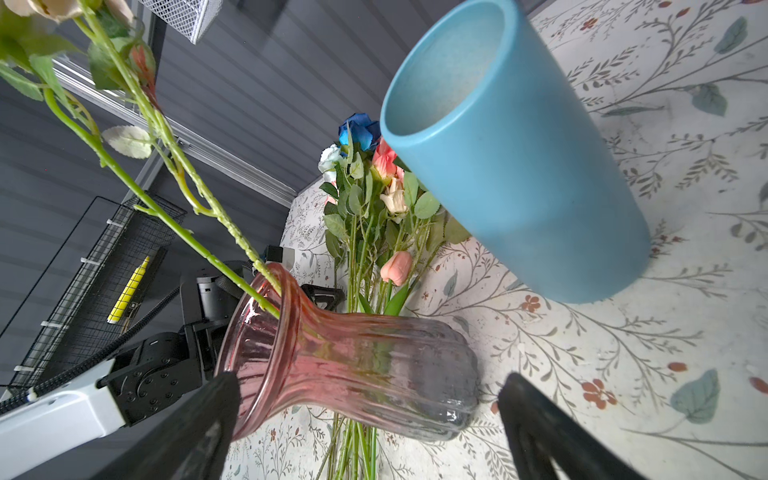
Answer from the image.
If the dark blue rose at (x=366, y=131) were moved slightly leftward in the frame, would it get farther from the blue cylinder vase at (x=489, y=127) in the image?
Yes
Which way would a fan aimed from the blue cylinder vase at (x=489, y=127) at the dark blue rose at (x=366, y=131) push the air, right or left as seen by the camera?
Left
